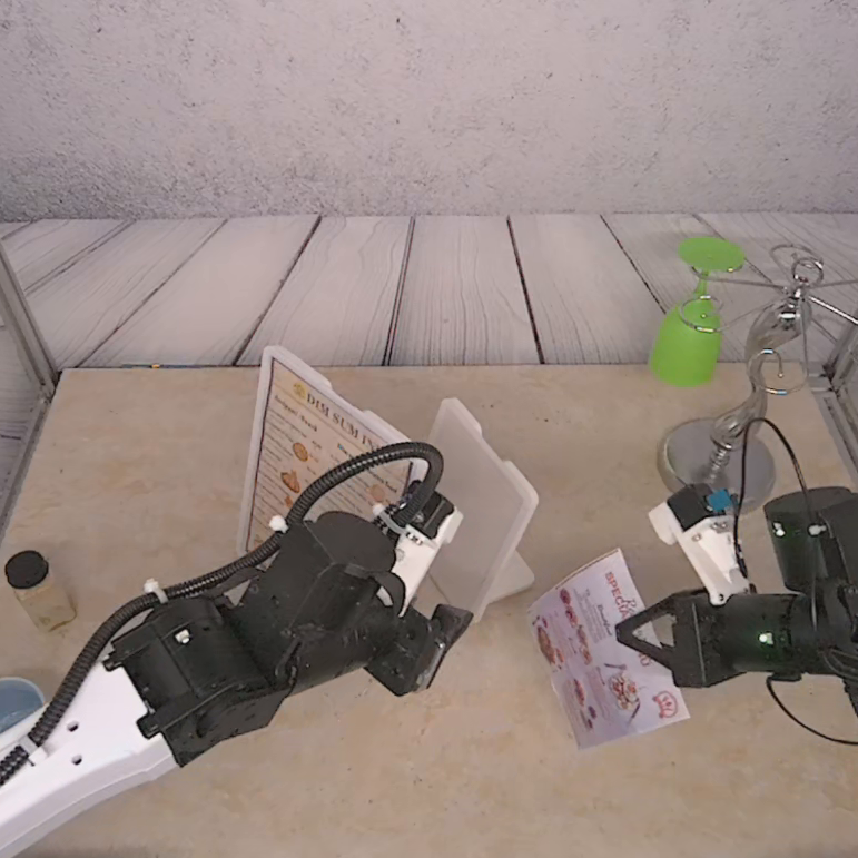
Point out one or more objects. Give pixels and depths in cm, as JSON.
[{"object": "green plastic wine glass", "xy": [687, 339], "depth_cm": 102.4}, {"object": "small black-capped glass bottle", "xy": [27, 571], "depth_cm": 91.0}]
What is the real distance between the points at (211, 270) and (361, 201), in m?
0.230
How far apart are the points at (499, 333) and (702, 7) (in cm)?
48.6
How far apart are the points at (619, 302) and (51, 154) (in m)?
0.767
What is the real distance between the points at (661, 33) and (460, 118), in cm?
23.4
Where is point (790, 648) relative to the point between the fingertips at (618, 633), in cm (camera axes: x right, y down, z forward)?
9.0, -1.8, -11.9
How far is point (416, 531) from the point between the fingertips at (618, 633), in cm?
23.2
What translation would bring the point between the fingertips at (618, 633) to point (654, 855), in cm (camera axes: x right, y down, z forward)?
6.4, 24.1, 10.7
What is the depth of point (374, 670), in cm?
62.3
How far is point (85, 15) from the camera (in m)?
0.891
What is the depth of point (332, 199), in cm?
106.4
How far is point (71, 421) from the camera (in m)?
1.212
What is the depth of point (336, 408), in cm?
81.5
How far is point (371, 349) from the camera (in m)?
1.247
